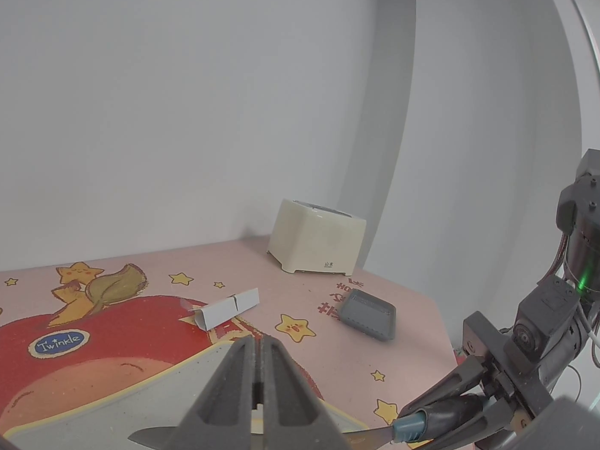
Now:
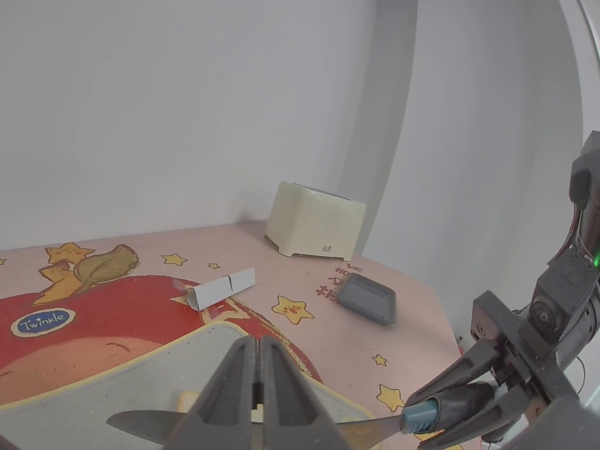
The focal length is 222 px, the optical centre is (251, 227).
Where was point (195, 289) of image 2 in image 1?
[202, 309]
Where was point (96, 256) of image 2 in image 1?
[106, 276]
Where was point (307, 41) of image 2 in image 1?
[307, 58]
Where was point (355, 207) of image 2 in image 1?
[356, 224]
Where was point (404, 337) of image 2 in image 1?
[402, 353]
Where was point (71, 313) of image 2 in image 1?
[86, 334]
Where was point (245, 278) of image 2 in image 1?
[249, 298]
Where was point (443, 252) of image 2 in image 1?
[444, 263]
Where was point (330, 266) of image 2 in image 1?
[331, 282]
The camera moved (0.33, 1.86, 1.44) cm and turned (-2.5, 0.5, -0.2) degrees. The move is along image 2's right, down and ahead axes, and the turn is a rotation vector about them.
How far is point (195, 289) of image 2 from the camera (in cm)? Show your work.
Match in image 1: (202, 309)
Lens distortion: small
Without the rotation = (202, 309) rotated by (2.5, -0.5, 0.2) degrees = (200, 298)
Disparity in y = 298 - 289 = 9 px, too small to triangulate
Depth: about 24.5 cm
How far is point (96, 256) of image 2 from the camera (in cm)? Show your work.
Match in image 1: (106, 276)
Lens distortion: too large to triangulate
Depth: about 28.9 cm
